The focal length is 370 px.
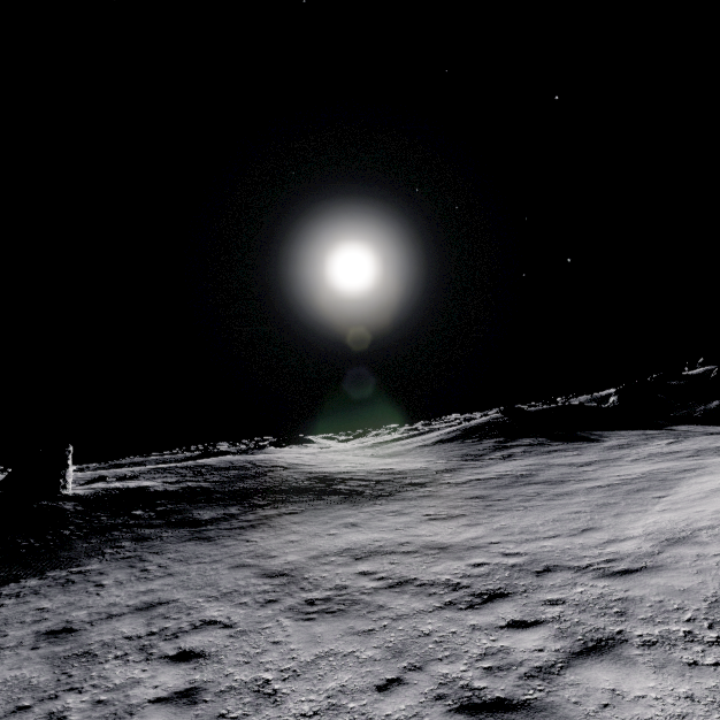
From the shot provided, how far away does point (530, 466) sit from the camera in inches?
765

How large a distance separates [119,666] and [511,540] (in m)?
8.78

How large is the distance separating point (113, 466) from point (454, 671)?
2005 inches

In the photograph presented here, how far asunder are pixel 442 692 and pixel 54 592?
11.8 m

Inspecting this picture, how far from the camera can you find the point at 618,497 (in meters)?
11.5

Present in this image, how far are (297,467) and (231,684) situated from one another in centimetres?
2105

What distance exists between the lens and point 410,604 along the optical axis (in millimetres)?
7111

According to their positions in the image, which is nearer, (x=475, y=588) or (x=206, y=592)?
(x=475, y=588)

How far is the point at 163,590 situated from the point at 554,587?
9.38m

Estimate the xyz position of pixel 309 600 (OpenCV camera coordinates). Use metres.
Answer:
(-1.09, 5.26, 7.97)

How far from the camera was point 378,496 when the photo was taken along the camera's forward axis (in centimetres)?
1715

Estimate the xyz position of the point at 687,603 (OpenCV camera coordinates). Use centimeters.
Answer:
(475, 356, 537)

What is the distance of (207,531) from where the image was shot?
14716 mm

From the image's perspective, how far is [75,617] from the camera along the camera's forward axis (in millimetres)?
8767

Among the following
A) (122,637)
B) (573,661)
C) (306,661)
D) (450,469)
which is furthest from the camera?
(450,469)

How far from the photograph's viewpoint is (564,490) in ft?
45.0

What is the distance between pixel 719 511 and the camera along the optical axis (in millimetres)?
8366

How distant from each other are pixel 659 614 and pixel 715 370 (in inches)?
3693

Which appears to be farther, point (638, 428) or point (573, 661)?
point (638, 428)

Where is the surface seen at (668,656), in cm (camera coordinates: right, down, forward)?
(373, 360, 447)

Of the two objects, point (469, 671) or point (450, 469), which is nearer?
point (469, 671)

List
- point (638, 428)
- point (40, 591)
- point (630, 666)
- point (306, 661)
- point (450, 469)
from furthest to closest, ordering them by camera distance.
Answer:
point (638, 428), point (450, 469), point (40, 591), point (306, 661), point (630, 666)

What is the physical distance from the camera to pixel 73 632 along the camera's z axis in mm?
8019
